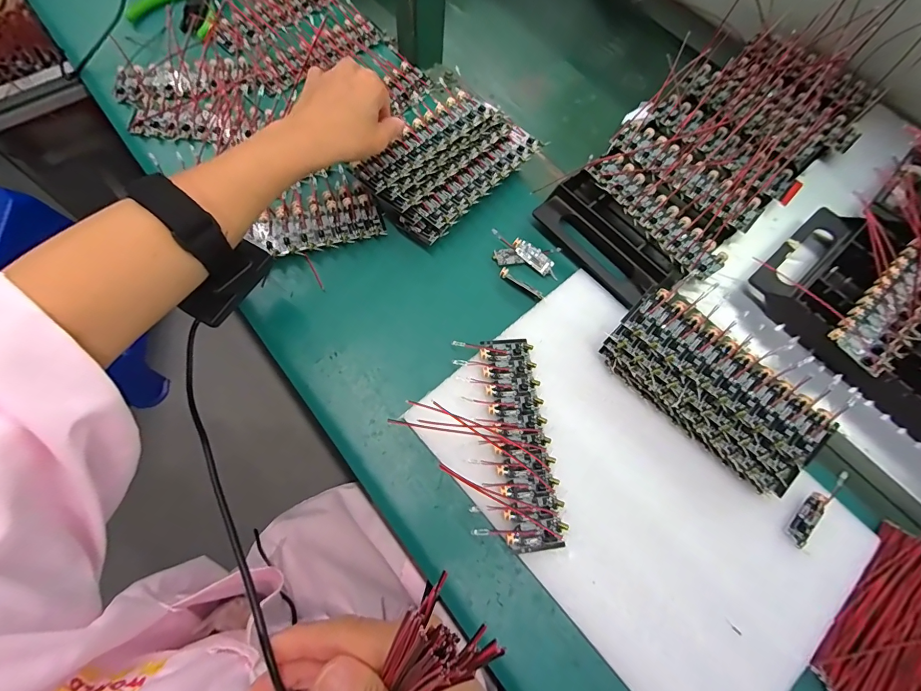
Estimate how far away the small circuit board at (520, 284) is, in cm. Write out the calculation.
Edges: (500, 270), (541, 300)
True size: about 4.9 cm
Size in pixels = sqrt((541 - 500)^2 + (300 - 270)^2) = 51 px
Focal length: about 400 px
Distance from the camera = focal length * true size / size in pixels = 400 * 4.9 / 51 = 38.4 cm
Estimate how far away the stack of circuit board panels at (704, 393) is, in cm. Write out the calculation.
Edges: (623, 317), (808, 462)
True size: about 18.8 cm
Size in pixels = sqrt((808 - 623)^2 + (462 - 317)^2) = 235 px
Distance from the camera = focal length * true size / size in pixels = 400 * 18.8 / 235 = 32.0 cm
